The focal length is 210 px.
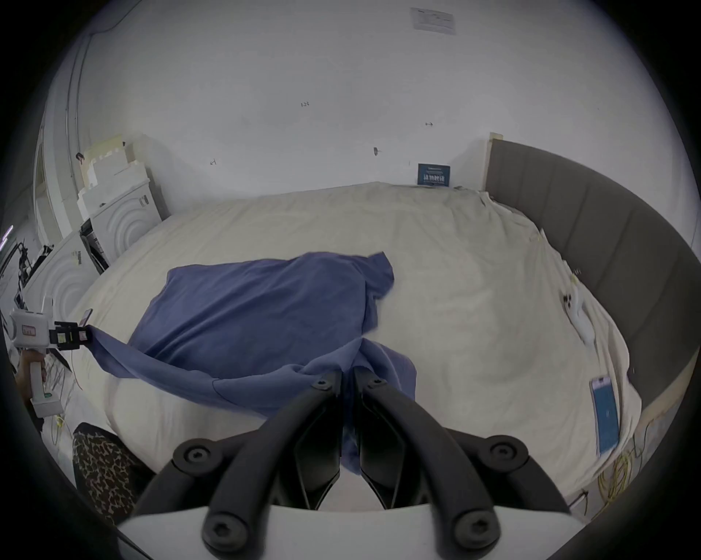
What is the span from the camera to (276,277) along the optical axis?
419 millimetres

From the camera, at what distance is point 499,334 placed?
0.939 feet

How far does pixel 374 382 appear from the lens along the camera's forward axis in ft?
0.282

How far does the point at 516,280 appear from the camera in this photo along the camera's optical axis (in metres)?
0.361

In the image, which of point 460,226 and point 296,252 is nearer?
point 296,252

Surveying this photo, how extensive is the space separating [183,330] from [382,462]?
17.40 inches

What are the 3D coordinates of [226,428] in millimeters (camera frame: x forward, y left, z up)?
(207, 173, -206)

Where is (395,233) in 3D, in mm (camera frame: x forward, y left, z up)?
(538, -118, 125)

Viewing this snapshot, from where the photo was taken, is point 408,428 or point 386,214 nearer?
point 408,428

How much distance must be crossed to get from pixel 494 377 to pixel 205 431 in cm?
42.9

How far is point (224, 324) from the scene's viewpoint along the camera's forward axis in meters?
0.341

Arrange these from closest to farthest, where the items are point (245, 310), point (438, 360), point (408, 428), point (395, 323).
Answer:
point (408, 428) < point (438, 360) < point (395, 323) < point (245, 310)

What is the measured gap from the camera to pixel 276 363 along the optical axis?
28.8 cm

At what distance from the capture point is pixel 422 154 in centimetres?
89.1

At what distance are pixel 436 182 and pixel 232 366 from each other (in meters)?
1.161

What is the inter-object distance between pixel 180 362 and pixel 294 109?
1.132 metres

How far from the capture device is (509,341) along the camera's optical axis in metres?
0.273

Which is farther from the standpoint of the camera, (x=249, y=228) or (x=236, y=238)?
(x=249, y=228)

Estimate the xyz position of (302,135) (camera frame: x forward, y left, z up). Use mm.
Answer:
(877, 251, 741)

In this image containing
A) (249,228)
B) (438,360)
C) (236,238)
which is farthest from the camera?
(249,228)

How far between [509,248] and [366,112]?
0.873 meters

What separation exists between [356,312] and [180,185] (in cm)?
158.5

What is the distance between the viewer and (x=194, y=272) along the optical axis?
46.7 cm
